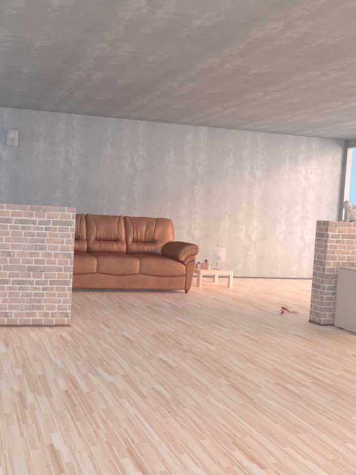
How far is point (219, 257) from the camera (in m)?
8.135
